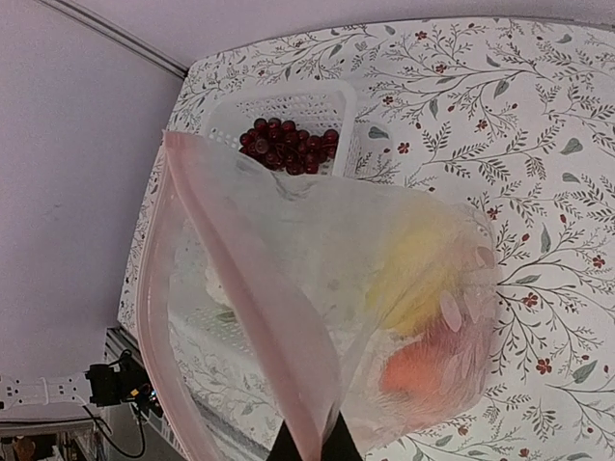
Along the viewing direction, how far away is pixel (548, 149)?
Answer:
302 millimetres
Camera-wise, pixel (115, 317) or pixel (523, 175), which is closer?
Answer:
Pixel (523, 175)
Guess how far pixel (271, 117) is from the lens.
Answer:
459 millimetres
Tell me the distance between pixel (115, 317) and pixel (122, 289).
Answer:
83 millimetres
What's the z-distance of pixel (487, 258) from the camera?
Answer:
314 millimetres
